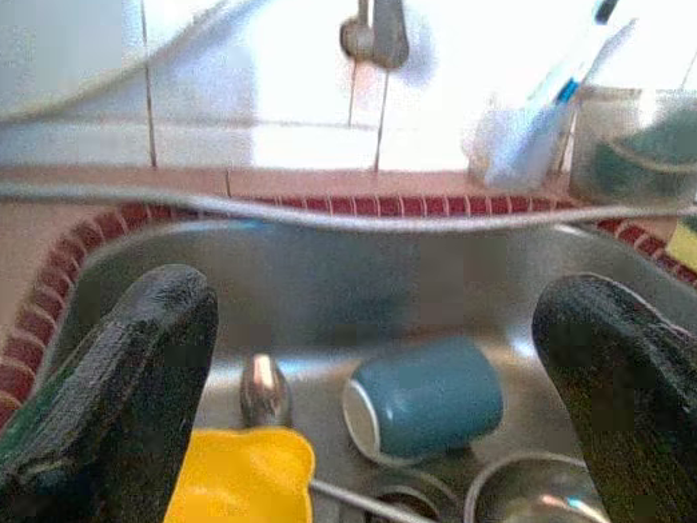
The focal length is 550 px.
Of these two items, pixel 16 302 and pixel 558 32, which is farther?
pixel 558 32

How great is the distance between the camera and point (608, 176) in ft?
1.394

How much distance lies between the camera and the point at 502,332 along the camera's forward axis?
0.479 m

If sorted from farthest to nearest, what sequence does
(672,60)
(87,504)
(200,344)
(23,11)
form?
(672,60), (23,11), (200,344), (87,504)

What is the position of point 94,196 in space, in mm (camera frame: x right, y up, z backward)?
(-167, 43, -351)

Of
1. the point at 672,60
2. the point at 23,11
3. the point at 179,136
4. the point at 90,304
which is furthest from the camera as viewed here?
the point at 672,60

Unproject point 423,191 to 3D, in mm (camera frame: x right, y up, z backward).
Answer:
(62, 59, -447)

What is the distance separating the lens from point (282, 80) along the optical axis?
0.421m

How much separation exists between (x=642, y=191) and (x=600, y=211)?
0.111 ft

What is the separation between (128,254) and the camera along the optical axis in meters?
0.333

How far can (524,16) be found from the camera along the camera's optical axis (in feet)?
1.473

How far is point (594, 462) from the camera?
8.3 centimetres

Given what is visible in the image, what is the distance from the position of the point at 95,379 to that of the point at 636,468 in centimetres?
7.1

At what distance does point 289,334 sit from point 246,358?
0.038m

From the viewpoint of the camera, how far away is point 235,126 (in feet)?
1.403

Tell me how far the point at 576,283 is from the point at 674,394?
32 mm

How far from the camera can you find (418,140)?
0.477 metres

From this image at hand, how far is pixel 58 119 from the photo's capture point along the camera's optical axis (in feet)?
1.275

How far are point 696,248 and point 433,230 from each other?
172mm

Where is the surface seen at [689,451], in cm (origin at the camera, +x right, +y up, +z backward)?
(4.0, -2.2, -6.4)

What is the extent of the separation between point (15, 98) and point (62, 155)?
0.048m

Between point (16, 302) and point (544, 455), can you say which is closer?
point (16, 302)

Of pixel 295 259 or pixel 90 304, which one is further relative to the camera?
pixel 295 259
